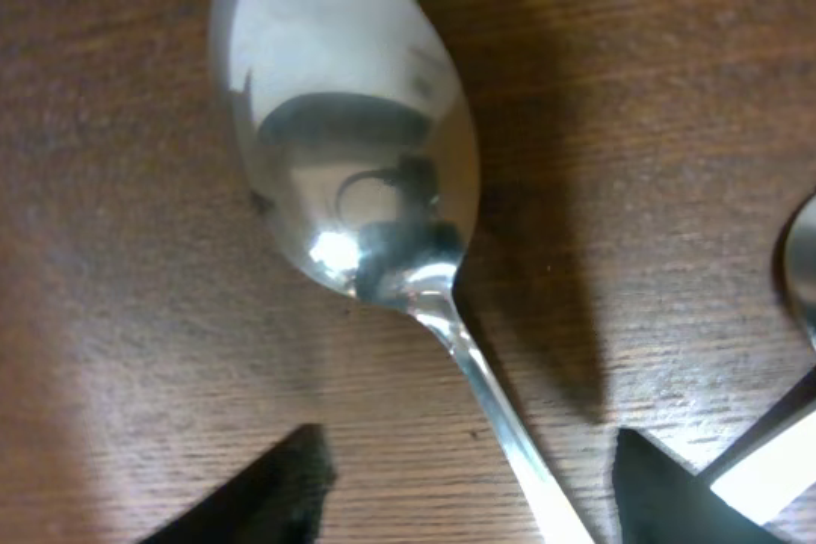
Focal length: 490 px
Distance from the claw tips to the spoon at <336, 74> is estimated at 7.1 cm.
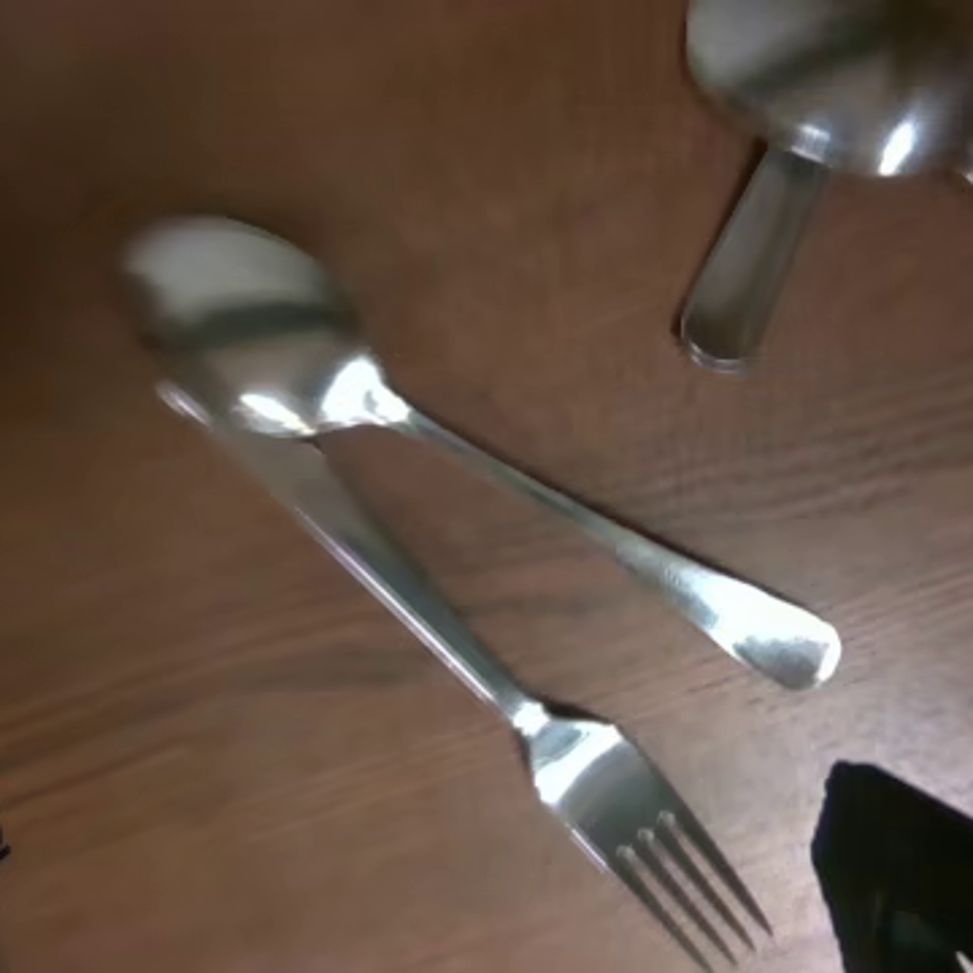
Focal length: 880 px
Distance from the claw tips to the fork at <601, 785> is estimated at 13.6 cm.
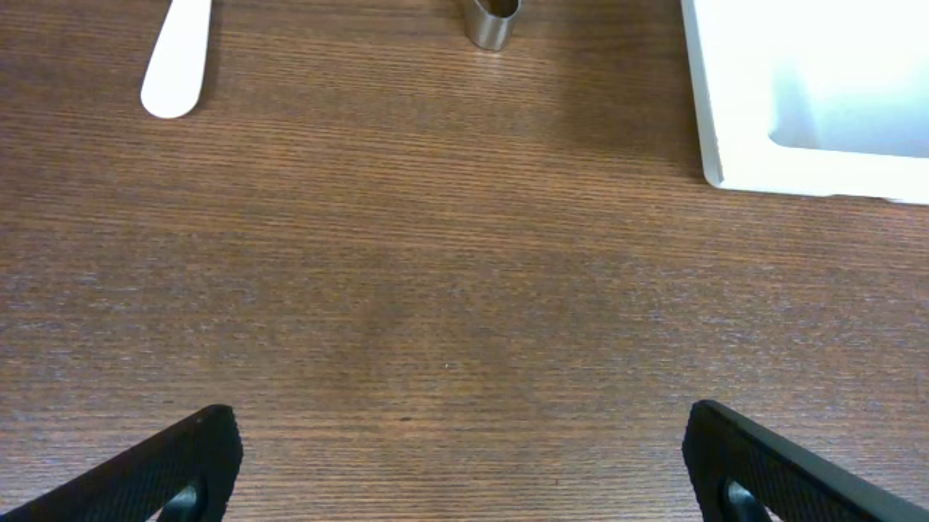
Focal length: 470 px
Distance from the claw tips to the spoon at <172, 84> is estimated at 18.7 cm.
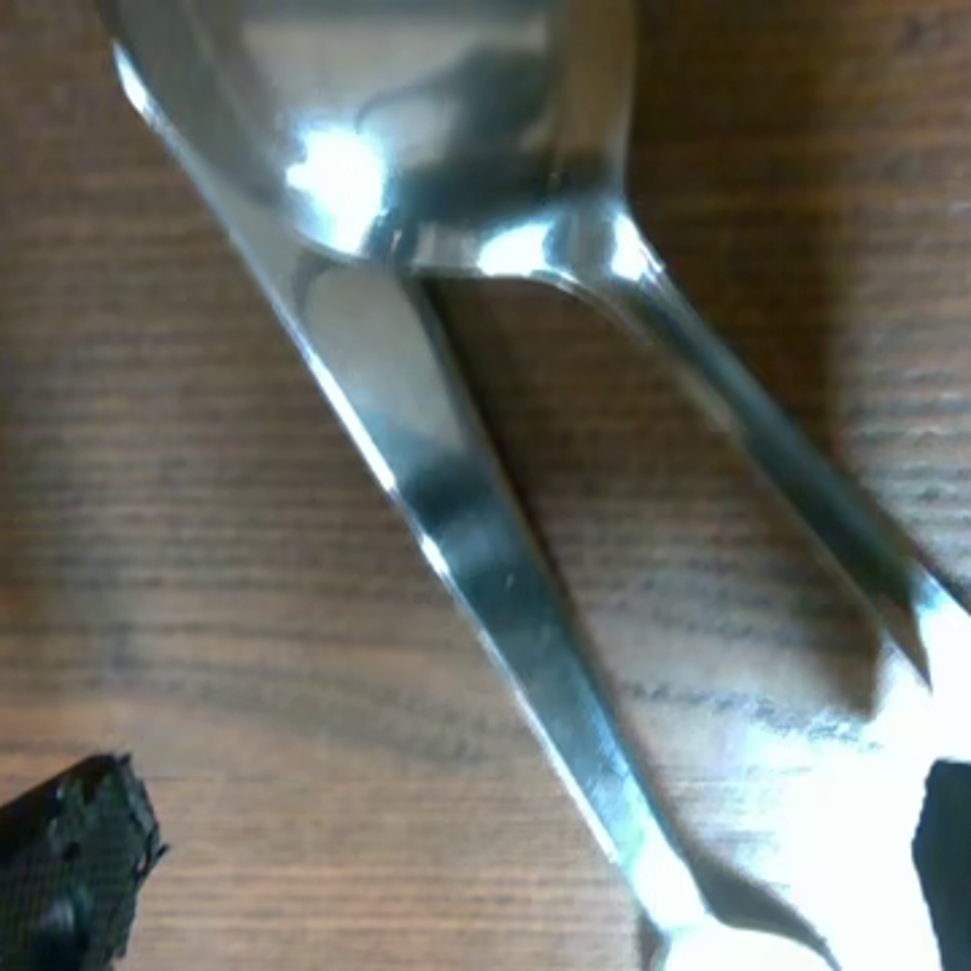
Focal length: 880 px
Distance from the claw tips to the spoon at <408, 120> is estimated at 7.2 cm.
